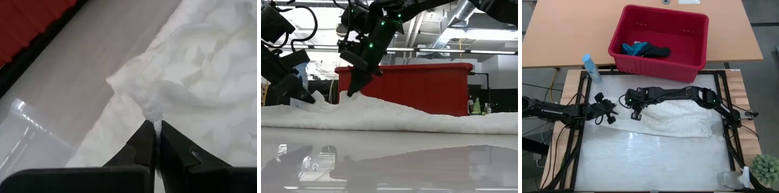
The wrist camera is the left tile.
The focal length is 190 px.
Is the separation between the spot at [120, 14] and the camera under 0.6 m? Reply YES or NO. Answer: YES.
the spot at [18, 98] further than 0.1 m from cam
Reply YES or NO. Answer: YES.
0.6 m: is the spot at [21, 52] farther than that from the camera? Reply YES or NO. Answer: NO.
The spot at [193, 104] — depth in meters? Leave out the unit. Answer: 0.138
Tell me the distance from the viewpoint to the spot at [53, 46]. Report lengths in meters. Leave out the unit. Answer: 0.304
